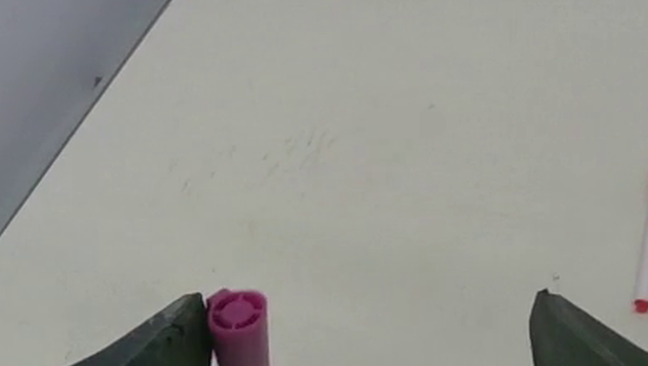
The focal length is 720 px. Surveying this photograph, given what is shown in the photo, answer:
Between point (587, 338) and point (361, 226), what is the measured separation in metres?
0.394

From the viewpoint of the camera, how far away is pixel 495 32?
561 mm

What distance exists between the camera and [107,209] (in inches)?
24.59

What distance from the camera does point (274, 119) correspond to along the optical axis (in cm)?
60.5

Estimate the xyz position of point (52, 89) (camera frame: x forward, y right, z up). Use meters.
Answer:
(0.789, -0.284, 0.097)

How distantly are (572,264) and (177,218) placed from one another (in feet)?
1.016

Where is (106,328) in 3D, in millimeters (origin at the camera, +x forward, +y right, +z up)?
(544, -161, -108)

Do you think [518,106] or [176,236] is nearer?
[518,106]

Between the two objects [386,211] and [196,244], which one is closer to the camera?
[386,211]

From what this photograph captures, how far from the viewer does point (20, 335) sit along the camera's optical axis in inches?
22.67

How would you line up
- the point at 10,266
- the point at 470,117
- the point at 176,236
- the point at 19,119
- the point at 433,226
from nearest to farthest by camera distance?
the point at 433,226
the point at 470,117
the point at 176,236
the point at 10,266
the point at 19,119

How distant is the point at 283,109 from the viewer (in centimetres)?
60.9

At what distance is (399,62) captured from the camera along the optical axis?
584 millimetres

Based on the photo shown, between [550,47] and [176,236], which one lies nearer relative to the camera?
[550,47]

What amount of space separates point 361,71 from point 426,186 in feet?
0.461

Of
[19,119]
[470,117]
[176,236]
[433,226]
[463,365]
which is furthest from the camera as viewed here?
[19,119]

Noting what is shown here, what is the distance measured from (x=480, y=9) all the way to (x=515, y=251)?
23.0 centimetres

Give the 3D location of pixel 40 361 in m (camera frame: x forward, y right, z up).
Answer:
(0.551, -0.211, -0.135)

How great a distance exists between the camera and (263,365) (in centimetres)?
15.1

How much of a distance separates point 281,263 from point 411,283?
0.102m

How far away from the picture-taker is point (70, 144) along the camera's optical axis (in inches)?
27.50

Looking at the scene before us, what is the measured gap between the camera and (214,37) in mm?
709

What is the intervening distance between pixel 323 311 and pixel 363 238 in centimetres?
5.9
